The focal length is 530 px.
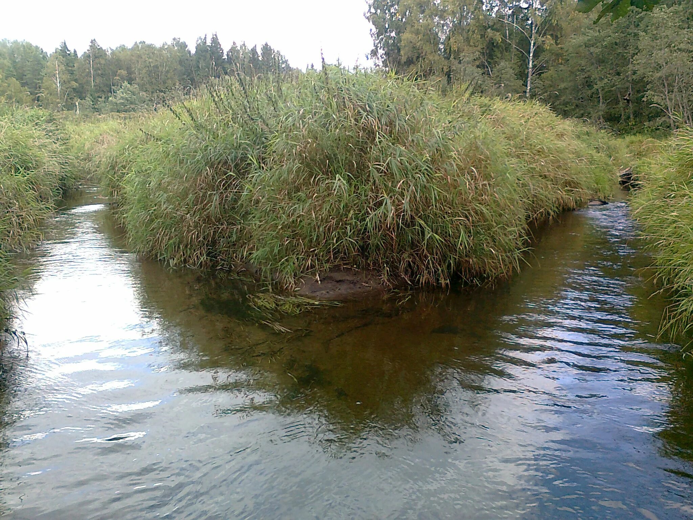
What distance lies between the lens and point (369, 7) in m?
37.5

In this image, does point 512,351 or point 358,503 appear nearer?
point 358,503

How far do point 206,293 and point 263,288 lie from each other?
2.17 feet

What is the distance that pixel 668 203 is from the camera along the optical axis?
6.57 meters

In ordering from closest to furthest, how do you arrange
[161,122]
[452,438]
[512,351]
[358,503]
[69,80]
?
[358,503]
[452,438]
[512,351]
[161,122]
[69,80]

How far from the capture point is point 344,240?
5824 millimetres

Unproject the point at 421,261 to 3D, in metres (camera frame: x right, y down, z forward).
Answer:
(0.87, 0.02, 6.16)

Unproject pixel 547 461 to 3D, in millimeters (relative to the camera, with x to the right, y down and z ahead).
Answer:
(1164, 1168, 3072)

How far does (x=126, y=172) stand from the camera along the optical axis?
10.2m

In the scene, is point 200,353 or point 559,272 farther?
point 559,272

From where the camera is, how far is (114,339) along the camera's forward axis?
4.90 m

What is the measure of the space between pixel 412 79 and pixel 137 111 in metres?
7.29

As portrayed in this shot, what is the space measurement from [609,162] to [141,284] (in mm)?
13451

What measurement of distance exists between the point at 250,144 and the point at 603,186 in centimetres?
964

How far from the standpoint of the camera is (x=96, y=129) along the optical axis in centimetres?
1723

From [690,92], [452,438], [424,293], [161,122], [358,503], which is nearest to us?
[358,503]

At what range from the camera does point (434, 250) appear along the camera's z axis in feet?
19.8

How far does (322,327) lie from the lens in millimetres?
5129

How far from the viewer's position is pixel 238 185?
22.7ft

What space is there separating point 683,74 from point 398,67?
58.7ft

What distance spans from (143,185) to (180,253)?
4.52ft

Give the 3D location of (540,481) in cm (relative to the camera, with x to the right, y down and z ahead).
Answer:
(106, 121, 290)

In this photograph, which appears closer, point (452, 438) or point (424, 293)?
point (452, 438)
